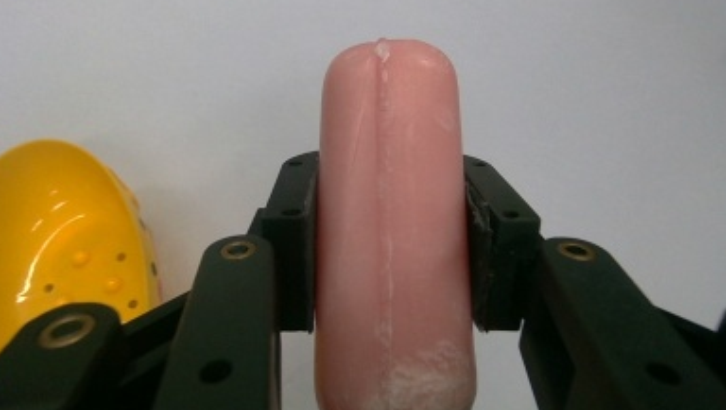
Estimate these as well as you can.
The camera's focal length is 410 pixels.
Input: Where along the depth axis is the point at (34, 23), counting from the camera? Round it. Don't use digits.
Output: twenty-six centimetres
Input: Need depth of the point at (605, 144) from the camera. Round it. Don't use digits.
Output: twenty-seven centimetres
Input: Between the point at (301, 397) and the point at (89, 146), which is further from where the shot was taken?
Output: the point at (89, 146)
Input: So how far away from us is the point at (314, 144) in this picture? Round it. Don't use digits.
Output: twenty-five centimetres
Input: Judge whether the point at (2, 123) lies more than 10 centimetres away from the camera. Reply YES or NO.
Output: YES
